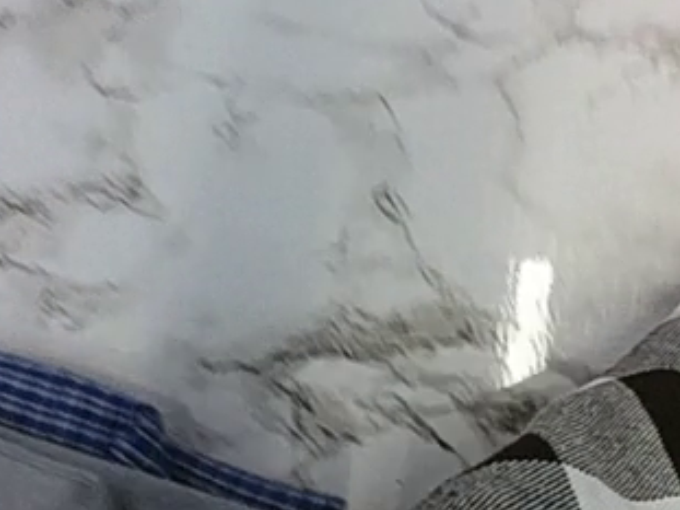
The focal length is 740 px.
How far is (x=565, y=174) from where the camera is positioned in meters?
0.242

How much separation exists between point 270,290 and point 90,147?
0.084 meters

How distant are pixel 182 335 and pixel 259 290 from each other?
0.030 m

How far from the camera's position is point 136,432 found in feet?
0.671

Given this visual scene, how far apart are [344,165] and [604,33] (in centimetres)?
10.8

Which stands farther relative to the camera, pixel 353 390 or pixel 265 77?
pixel 265 77

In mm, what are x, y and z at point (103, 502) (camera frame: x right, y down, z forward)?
(-61, 63, 177)

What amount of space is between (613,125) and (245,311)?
142 millimetres

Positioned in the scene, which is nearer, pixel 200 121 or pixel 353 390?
pixel 353 390

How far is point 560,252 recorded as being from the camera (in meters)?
0.237

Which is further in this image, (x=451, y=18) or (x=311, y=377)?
(x=451, y=18)

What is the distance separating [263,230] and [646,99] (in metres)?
0.143

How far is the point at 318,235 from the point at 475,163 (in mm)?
58

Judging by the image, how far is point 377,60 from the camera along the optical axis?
0.254 m

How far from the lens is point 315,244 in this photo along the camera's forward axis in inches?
9.57

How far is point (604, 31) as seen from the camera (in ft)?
0.825

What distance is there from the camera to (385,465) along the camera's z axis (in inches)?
8.99

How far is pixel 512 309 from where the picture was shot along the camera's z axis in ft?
0.771

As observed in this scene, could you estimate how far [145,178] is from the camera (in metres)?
0.251

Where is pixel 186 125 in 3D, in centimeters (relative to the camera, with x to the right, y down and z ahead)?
(-5.4, -4.5, 25.4)

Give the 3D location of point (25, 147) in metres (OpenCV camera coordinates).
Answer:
(-0.118, -0.038, 0.257)
